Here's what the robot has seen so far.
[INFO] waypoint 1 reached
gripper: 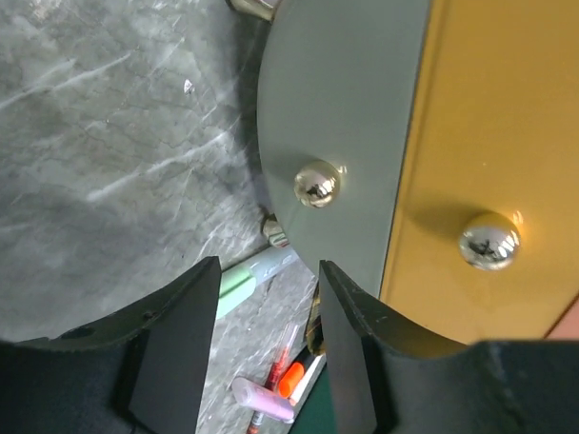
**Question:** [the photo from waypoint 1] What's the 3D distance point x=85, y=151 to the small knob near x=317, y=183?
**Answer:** 9.7 cm

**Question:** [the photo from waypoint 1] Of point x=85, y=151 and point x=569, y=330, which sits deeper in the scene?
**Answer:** Point x=569, y=330

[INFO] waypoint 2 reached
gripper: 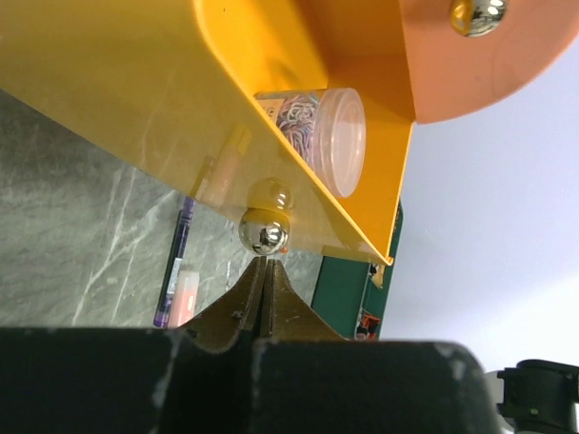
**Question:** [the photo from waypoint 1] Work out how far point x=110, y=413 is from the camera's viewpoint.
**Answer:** 6.1 cm

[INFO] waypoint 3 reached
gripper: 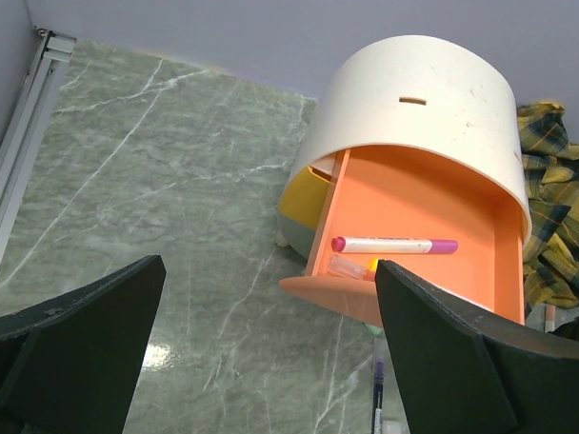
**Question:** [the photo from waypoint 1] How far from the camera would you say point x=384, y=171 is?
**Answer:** 16.3 cm

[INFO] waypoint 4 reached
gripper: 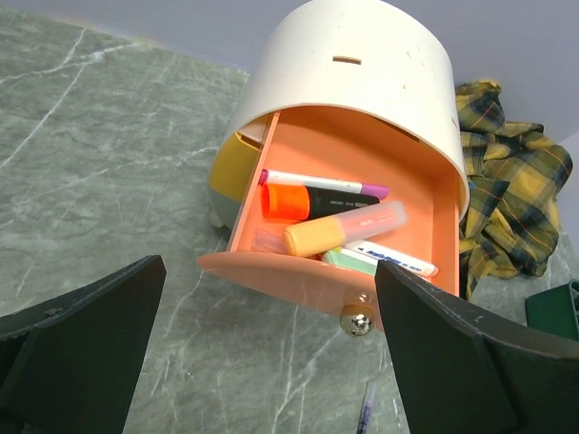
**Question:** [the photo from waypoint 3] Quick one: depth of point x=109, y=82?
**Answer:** 50.1 cm

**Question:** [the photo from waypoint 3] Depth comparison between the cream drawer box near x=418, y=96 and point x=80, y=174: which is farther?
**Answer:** Point x=80, y=174

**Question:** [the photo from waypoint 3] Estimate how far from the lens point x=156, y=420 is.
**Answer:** 35.6 cm

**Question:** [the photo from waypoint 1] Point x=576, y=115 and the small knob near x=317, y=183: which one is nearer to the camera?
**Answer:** Point x=576, y=115

